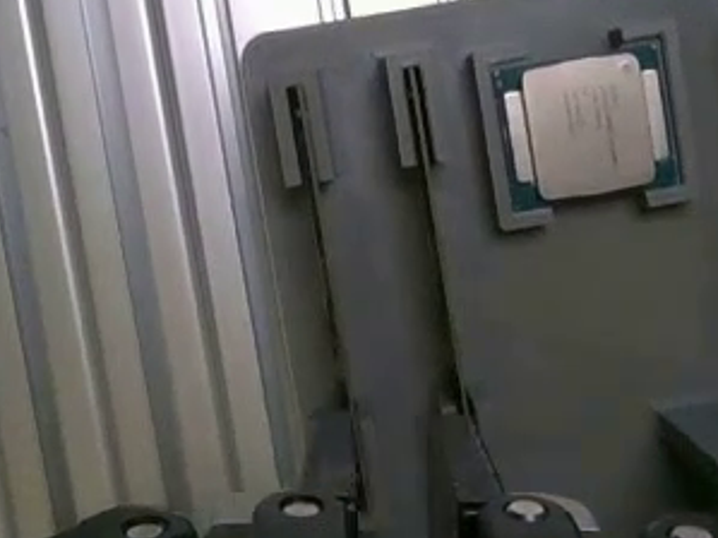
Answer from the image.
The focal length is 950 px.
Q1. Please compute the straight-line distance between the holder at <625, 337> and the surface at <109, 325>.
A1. 0.173 m

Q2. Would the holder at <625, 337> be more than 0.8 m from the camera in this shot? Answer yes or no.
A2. No

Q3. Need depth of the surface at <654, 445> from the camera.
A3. 0.326 m

